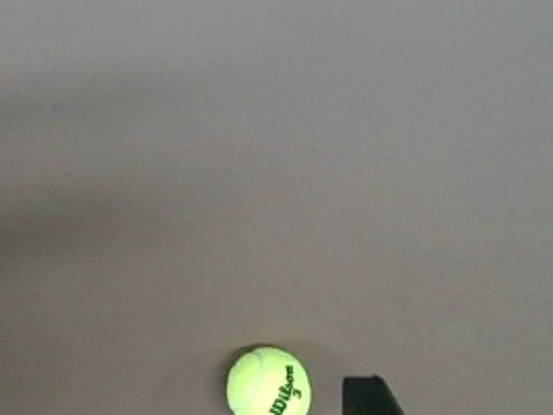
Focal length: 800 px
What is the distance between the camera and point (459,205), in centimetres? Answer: about 68.7 cm
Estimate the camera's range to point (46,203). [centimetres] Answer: about 64.8 cm
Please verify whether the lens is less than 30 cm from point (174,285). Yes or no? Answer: no
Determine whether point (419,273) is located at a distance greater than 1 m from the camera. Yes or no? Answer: no
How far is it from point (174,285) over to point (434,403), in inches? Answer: about 9.8 in
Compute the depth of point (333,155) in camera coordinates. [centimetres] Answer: about 66.2 cm
